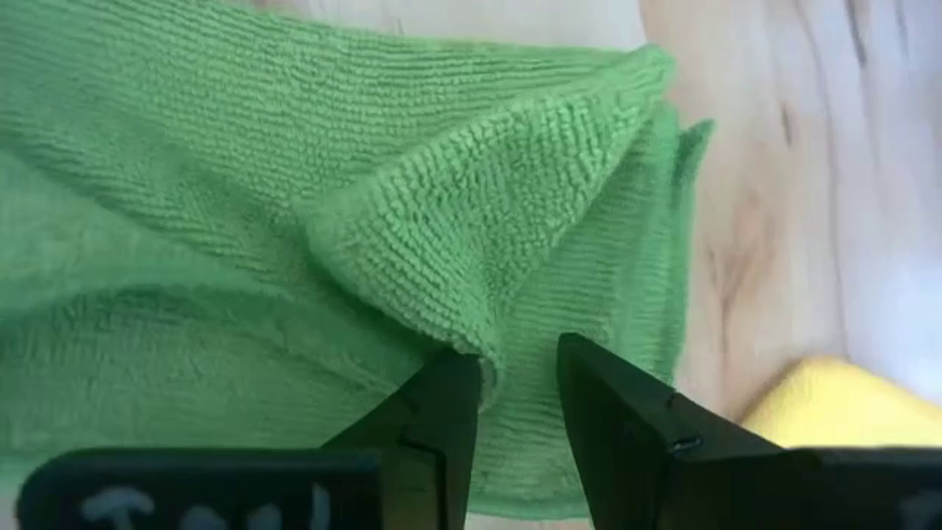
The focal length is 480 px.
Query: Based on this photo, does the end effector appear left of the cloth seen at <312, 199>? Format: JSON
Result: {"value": false}
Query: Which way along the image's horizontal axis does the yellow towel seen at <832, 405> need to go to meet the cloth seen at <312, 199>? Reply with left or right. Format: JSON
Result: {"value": "left"}
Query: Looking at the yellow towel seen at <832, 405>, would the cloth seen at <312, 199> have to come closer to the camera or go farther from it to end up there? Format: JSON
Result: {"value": "farther"}
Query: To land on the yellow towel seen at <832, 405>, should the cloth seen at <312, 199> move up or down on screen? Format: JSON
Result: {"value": "down"}
